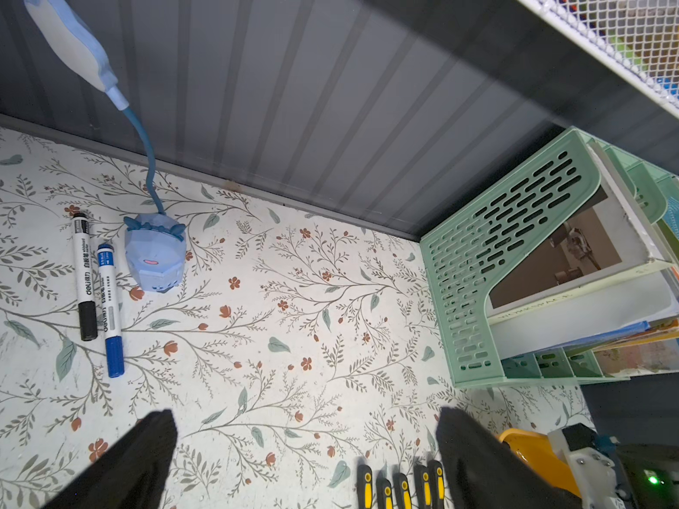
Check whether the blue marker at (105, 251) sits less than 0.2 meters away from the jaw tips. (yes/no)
No

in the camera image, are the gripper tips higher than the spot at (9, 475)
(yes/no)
Yes

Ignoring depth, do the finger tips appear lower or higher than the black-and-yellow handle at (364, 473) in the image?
Higher

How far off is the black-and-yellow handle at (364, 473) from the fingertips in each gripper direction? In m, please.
Right 0.075 meters, down 0.283 meters, forward 0.140 meters

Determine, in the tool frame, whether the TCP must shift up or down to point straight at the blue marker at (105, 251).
Down

